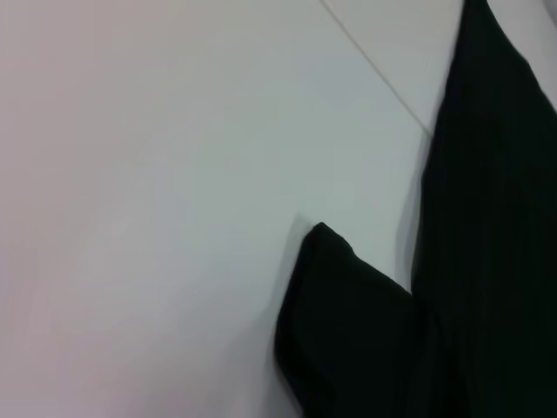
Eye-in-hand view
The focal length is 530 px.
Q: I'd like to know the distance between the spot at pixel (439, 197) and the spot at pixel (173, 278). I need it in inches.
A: 8.3in
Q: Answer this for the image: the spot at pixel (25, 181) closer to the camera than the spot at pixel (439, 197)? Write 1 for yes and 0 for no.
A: 1
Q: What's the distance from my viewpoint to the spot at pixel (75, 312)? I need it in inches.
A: 6.0in, roughly.
